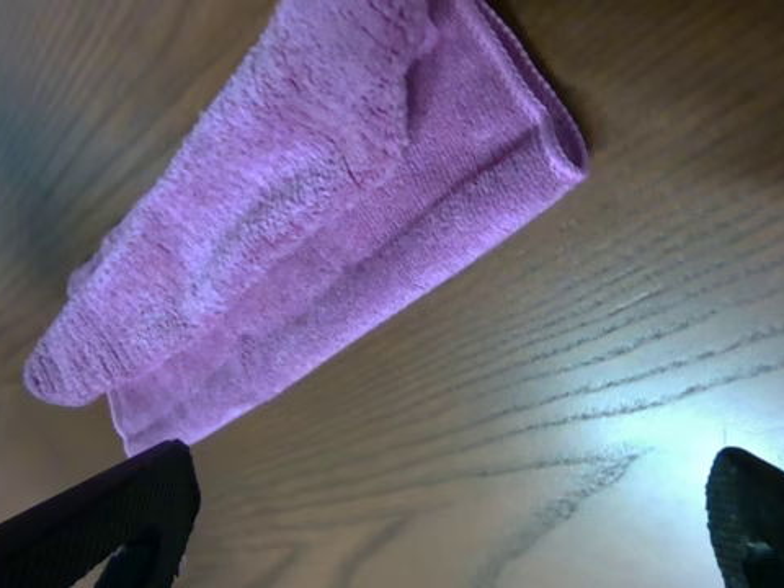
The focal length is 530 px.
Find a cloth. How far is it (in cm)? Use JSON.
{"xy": [383, 146], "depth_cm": 16.9}
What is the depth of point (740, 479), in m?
0.09
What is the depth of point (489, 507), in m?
0.21
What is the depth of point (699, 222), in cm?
14.7
